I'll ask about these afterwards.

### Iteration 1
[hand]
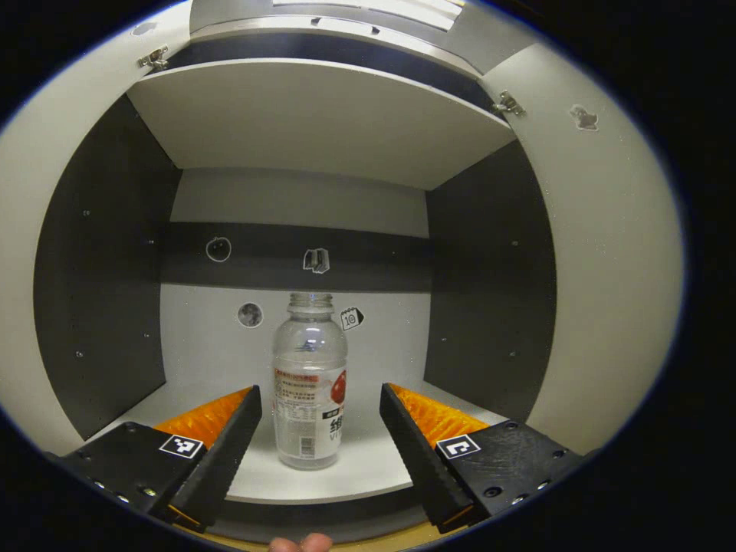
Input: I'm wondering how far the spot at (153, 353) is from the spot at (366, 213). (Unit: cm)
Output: 44.6 centimetres

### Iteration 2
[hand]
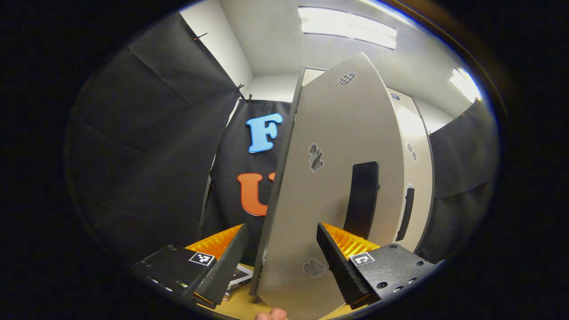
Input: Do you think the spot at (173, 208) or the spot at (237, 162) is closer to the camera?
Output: the spot at (173, 208)
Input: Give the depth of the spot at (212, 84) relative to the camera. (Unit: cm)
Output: 69.8 centimetres
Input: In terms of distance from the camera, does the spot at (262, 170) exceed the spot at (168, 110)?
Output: yes
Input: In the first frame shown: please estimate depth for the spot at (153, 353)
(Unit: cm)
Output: 24.3 centimetres
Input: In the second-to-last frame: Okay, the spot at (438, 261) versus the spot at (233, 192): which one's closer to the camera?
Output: the spot at (233, 192)
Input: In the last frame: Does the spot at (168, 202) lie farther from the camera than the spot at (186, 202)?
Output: no
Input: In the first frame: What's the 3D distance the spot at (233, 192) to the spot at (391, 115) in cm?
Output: 28.1 centimetres
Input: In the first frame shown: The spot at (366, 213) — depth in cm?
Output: 42.5 centimetres
